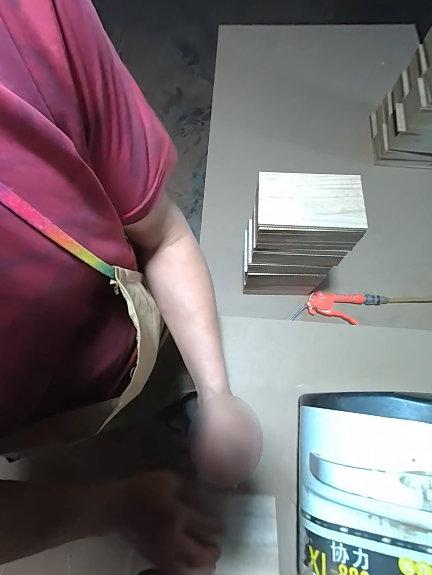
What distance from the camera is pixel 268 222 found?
41.0 cm

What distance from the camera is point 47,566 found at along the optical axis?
118.9 cm

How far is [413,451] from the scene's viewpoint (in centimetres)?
31.7

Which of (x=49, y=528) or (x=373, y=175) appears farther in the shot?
(x=373, y=175)

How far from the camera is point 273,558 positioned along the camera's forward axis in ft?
1.301

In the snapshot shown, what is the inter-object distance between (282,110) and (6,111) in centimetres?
126.6

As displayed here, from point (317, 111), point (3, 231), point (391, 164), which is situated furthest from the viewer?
point (317, 111)

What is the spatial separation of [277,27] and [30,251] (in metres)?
1.394

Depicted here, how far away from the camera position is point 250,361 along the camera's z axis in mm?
501

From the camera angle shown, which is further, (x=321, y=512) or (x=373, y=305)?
(x=373, y=305)

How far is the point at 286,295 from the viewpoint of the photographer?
0.681 metres

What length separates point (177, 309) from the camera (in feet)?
1.185

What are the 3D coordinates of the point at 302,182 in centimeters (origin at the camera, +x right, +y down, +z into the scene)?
(13.7, -16.6, 43.1)

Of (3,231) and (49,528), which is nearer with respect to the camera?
(3,231)

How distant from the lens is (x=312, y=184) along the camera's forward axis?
429 millimetres

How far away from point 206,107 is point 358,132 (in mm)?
1189

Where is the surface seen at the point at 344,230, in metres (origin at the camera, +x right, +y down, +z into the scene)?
(0.192, -0.086, 0.408)

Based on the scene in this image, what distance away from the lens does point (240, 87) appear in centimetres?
117.2

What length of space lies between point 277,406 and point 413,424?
0.196m

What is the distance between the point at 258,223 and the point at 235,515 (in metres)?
0.445

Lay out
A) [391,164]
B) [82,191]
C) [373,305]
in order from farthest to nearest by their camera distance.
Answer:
1. [391,164]
2. [373,305]
3. [82,191]

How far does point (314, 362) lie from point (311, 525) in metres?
0.228

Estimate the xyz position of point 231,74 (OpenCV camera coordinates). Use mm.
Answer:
(66, -907, 1160)
